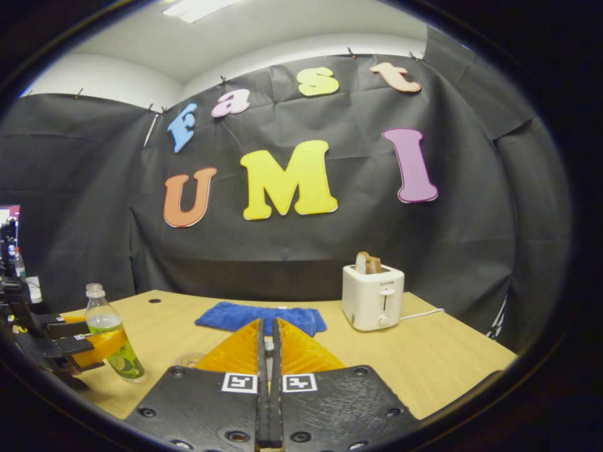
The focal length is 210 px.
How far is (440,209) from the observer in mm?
609

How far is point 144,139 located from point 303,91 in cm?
104.9

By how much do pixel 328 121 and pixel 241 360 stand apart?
87.5 cm

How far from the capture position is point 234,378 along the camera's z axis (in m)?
0.06

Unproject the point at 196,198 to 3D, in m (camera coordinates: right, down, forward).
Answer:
(-0.459, -0.150, 0.837)

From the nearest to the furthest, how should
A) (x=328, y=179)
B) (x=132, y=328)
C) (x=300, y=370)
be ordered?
1. (x=300, y=370)
2. (x=132, y=328)
3. (x=328, y=179)

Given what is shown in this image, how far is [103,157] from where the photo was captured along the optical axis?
684mm

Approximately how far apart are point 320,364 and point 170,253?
1.00 m

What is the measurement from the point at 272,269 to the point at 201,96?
122.8 cm

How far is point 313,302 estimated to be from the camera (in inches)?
28.84

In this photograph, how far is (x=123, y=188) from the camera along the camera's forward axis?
33.16 inches

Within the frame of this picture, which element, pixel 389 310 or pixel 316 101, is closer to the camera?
pixel 389 310

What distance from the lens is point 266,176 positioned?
0.78 meters

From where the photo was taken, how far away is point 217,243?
2.607ft

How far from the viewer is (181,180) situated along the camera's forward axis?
2.864 ft

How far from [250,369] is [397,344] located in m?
0.43

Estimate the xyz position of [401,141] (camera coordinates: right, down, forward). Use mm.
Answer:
(379, -354, 643)

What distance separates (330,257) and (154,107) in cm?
165.0

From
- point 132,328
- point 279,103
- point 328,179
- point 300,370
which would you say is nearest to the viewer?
point 300,370

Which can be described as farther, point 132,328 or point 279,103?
point 279,103

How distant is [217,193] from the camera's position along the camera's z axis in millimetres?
820

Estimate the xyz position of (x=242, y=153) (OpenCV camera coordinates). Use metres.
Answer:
(-0.237, -0.360, 0.818)
